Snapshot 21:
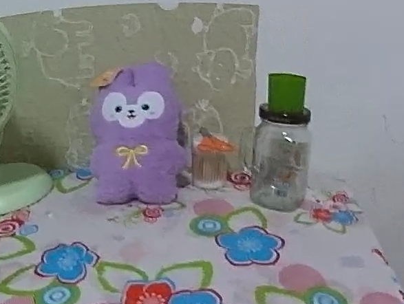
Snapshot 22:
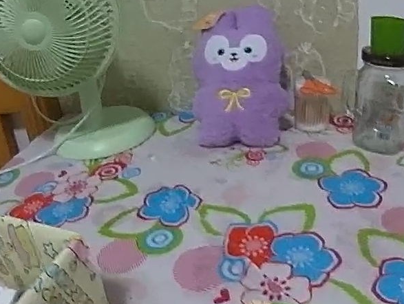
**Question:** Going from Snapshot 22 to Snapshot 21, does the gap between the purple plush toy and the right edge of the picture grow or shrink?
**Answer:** Grow

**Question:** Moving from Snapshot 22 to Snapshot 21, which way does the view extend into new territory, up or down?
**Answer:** Up

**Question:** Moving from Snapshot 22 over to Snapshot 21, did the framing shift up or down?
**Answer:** Up

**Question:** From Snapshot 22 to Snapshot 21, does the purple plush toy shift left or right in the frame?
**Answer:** Left

